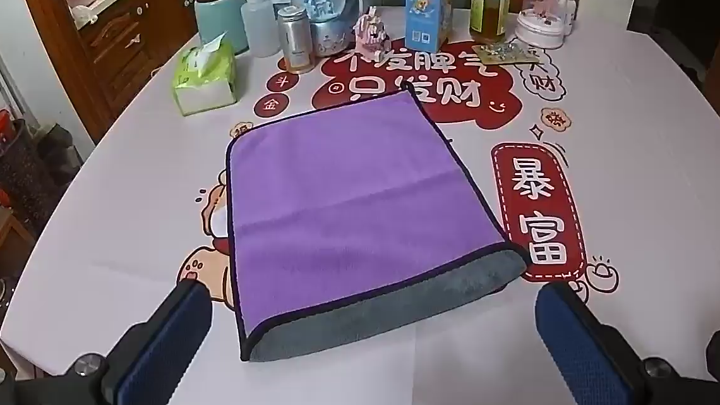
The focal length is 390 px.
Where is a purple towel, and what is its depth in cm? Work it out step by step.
Location: (352, 212)
Opposite edges: (230, 256), (474, 183)
Span in the image = √((474 − 230)² + (256 − 183)²) = 255 px
True span ≈ 29.7 cm
Depth = focal length × true span / span in the image = 390 × 29.7 / 255 = 45.4 cm
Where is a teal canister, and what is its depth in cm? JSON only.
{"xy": [220, 13], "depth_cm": 66.0}
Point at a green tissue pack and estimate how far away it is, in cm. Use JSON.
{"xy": [204, 79], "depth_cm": 57.2}
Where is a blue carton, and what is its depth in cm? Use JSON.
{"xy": [428, 4], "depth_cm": 62.4}
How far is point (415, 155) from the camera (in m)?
0.50
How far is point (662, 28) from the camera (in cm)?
254.8
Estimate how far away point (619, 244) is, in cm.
38.7
